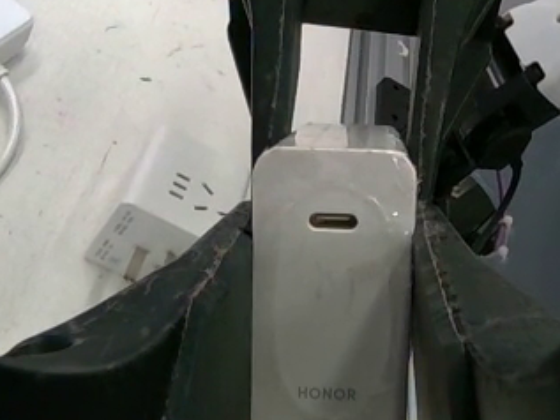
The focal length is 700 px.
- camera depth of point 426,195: 15.1 cm
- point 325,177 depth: 12.2 cm
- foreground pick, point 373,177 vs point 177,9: Point 373,177
